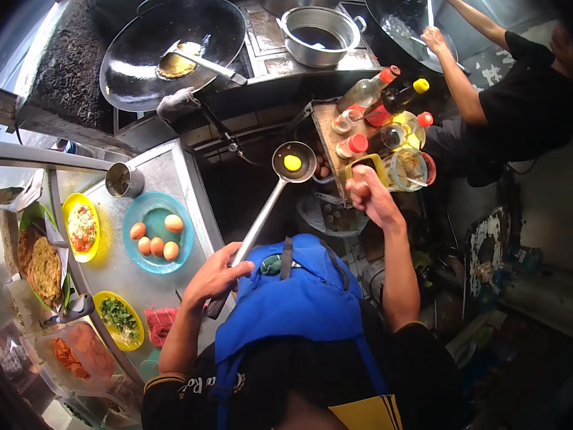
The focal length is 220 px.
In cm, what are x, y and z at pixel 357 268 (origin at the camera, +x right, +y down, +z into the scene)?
(49.4, 37.2, 145.6)

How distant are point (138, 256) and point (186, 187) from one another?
0.794ft

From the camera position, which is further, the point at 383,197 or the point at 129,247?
the point at 129,247

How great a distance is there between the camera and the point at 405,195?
4.793 ft

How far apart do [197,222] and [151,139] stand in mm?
395

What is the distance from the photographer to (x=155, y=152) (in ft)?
1.73

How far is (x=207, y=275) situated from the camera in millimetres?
348

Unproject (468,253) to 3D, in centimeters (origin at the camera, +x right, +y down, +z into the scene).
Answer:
(76.5, 15.5, 68.2)

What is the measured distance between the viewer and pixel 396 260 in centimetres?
39.9

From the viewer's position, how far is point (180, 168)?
0.54 meters

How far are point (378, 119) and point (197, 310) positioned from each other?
26.74 inches

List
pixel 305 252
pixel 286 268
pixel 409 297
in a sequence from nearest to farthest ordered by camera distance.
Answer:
1. pixel 409 297
2. pixel 286 268
3. pixel 305 252

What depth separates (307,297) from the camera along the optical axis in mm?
357

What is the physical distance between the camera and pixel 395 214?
0.40 metres

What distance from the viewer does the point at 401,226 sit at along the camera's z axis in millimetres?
398

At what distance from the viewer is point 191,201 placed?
0.55 meters

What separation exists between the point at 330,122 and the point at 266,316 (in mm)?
567

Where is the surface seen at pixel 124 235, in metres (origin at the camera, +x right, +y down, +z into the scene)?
(-0.452, 0.053, 0.490)

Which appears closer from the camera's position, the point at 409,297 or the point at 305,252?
the point at 409,297

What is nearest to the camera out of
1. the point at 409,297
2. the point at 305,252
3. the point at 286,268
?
the point at 409,297

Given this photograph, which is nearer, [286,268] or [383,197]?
[383,197]

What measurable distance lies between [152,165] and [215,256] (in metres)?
0.36

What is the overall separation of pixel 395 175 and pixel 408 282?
290 mm
